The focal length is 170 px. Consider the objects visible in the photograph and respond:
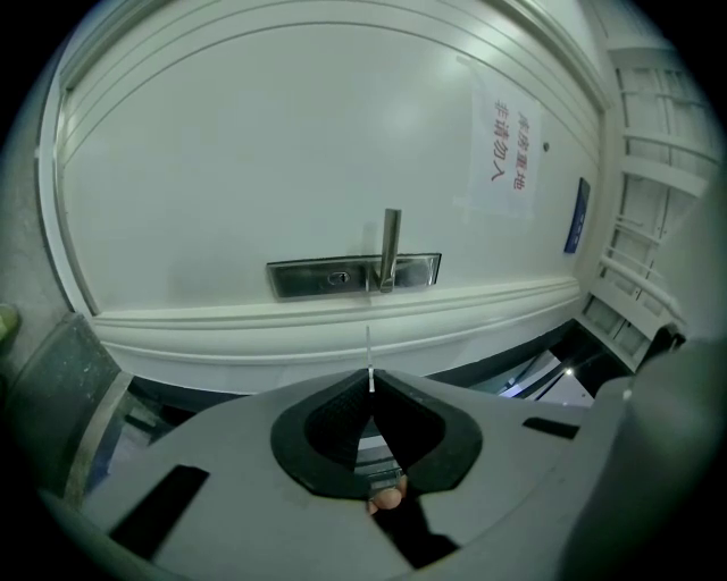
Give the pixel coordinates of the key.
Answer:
(372,379)

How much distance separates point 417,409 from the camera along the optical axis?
2.62 inches

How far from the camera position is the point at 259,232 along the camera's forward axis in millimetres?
293

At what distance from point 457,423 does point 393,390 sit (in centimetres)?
3.9

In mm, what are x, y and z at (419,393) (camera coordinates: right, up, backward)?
(27, -51, -74)

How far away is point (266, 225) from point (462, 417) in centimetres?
37.2

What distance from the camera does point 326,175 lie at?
278mm

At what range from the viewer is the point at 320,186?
28.4 centimetres

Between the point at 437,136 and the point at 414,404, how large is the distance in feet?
1.497

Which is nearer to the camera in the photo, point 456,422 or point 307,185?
point 456,422

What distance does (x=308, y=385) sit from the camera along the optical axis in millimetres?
83

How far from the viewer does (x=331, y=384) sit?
8.6 centimetres

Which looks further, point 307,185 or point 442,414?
point 307,185

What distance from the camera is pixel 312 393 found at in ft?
0.248

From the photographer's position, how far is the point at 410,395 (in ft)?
0.240

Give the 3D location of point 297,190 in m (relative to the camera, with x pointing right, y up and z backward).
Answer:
(-0.125, 0.185, -0.279)
